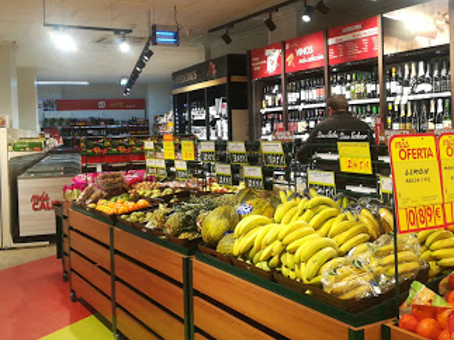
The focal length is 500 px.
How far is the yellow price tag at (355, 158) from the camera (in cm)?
272.9
